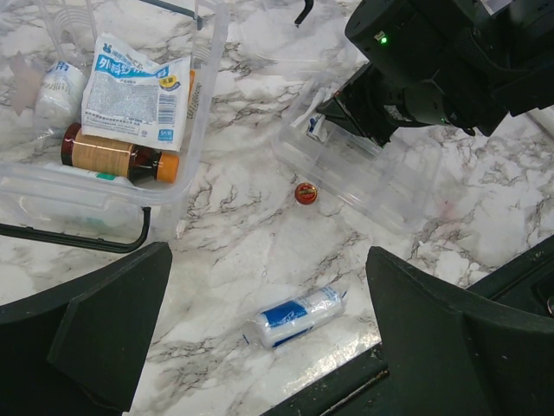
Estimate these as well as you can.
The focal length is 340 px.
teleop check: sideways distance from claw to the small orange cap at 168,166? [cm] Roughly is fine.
10 to the left

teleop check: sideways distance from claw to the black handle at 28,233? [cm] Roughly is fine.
17 to the left

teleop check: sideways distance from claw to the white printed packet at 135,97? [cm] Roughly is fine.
13 to the left

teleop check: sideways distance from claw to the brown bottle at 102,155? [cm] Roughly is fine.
15 to the left

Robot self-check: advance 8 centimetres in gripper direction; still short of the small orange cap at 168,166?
yes

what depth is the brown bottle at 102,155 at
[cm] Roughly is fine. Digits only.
30

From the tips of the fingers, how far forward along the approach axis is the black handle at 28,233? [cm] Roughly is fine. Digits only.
6

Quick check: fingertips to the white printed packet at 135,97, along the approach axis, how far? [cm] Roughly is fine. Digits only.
20

